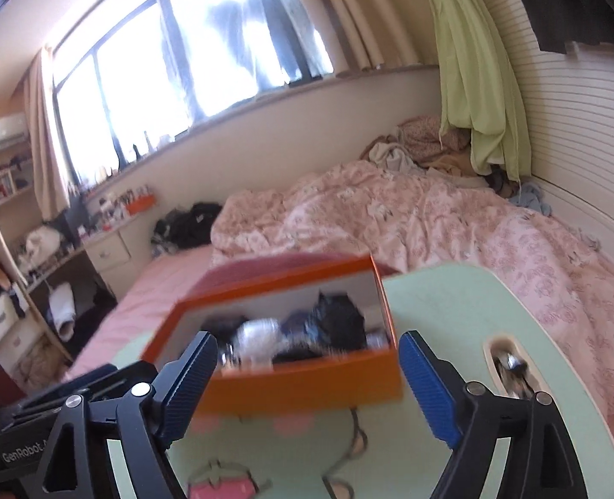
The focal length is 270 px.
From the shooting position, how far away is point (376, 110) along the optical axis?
113.7 centimetres

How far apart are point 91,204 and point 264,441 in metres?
2.154

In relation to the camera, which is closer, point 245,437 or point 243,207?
point 245,437

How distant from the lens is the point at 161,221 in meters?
1.407

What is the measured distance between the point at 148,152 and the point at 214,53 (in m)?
0.717

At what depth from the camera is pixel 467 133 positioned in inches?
32.86

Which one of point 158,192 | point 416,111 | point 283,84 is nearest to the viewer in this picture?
point 416,111

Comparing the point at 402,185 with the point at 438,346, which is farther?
the point at 402,185

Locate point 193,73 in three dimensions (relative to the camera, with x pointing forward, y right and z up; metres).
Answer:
(1.199, -0.661, 1.043)

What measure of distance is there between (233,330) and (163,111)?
161.3cm

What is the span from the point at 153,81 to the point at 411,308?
183.7 centimetres

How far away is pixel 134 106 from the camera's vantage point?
1282 mm

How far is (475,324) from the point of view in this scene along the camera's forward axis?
8.15 inches

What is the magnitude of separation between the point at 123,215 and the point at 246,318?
146.6cm

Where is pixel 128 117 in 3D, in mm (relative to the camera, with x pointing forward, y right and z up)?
(1313, -1185, 897)

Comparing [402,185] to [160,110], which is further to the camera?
[160,110]

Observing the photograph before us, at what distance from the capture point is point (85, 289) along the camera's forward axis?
135.4 cm

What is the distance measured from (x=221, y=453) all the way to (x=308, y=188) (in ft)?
3.198

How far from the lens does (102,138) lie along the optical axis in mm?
1369

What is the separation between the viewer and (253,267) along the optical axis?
1.339 feet

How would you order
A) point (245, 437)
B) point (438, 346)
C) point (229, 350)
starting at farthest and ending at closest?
point (229, 350)
point (438, 346)
point (245, 437)

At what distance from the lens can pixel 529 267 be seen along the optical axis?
0.346 metres

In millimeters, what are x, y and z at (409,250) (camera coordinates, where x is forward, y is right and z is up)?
(659, 269, 0)
